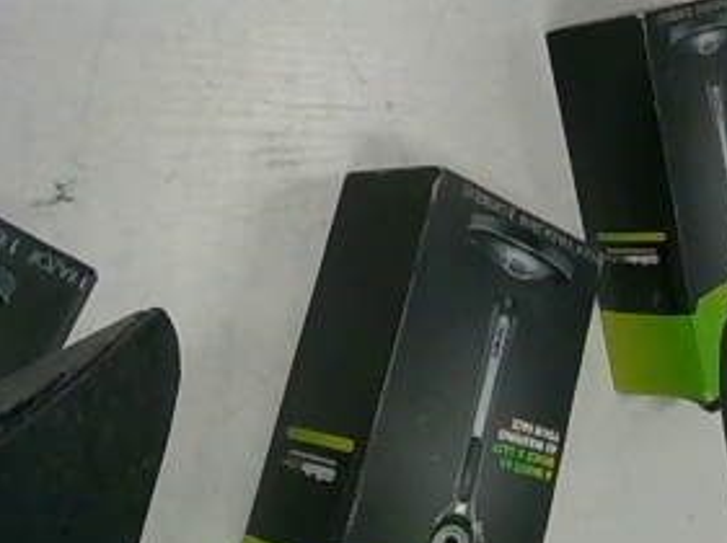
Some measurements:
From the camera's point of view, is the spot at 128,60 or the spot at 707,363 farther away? The spot at 707,363
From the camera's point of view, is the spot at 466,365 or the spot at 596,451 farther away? The spot at 596,451
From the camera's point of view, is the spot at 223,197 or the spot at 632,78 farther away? The spot at 632,78
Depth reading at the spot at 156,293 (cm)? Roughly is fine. 35 cm
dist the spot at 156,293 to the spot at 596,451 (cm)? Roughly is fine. 24 cm
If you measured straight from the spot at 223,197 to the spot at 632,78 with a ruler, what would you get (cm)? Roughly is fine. 19 cm
